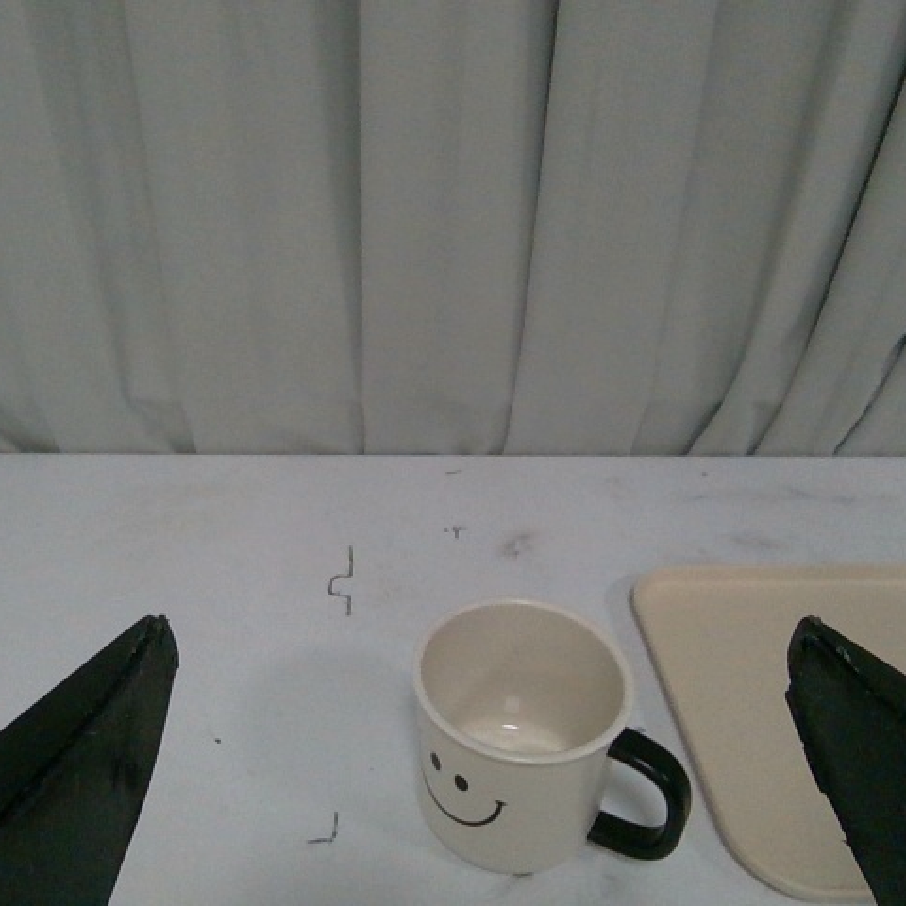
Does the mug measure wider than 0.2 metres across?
no
